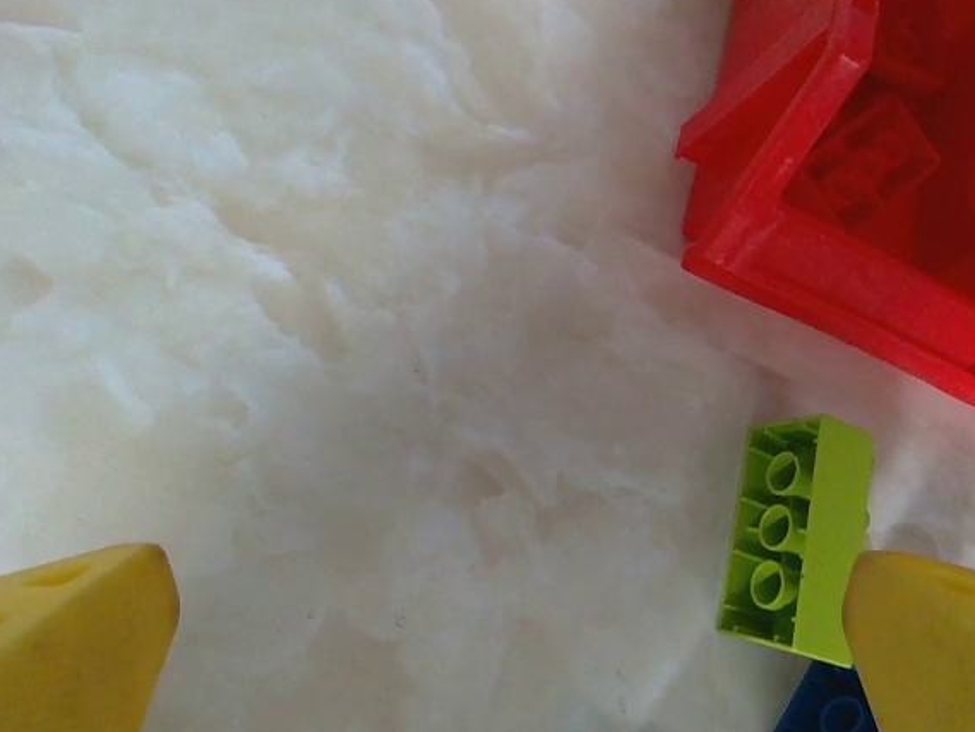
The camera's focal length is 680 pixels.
**Question:** If this photo were mirrored left to right, would the green brick at 792,558 end up on the right half?
**Answer:** no

**Question:** Which of right or left would make the claim 'the blue lego at 830,708 isn't on the gripper's ___' a lie, judging by the camera view?
**Answer:** right

**Question:** Treated as a south-up map, would the blue lego at 830,708 lie to the south of the green brick at 792,558?
**Answer:** no

